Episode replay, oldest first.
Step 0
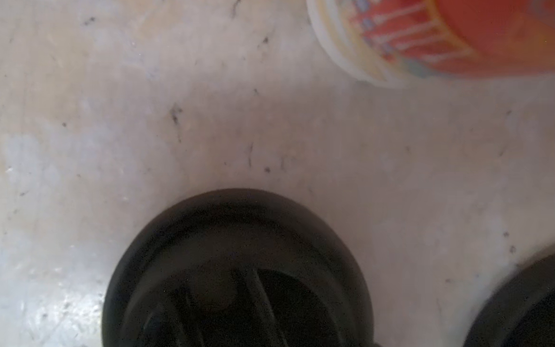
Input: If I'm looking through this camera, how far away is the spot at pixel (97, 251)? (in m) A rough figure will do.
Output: 0.10
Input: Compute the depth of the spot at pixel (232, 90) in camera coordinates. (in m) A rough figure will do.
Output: 0.10
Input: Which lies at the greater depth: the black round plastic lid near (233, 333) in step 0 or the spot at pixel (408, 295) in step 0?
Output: spot at pixel (408, 295) in step 0
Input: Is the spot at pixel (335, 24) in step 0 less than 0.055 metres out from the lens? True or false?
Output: False.
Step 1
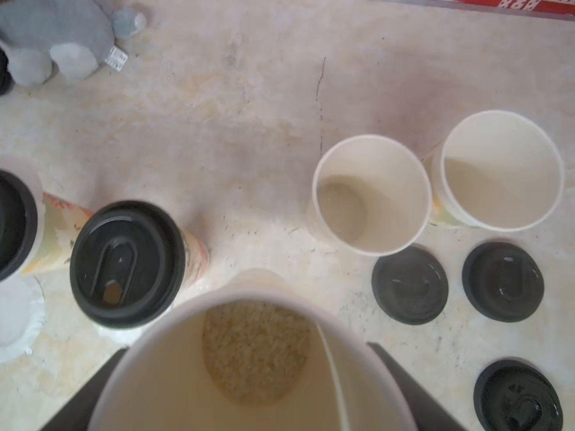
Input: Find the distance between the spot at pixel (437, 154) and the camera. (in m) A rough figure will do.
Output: 0.25
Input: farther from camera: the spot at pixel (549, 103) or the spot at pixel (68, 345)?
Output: spot at pixel (549, 103)
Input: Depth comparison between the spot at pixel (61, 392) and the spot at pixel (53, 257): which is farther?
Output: spot at pixel (61, 392)
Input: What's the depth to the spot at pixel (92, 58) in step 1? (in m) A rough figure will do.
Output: 0.37
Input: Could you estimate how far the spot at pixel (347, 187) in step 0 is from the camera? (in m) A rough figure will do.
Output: 0.11
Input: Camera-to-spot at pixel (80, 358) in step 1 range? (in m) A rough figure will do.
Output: 0.35
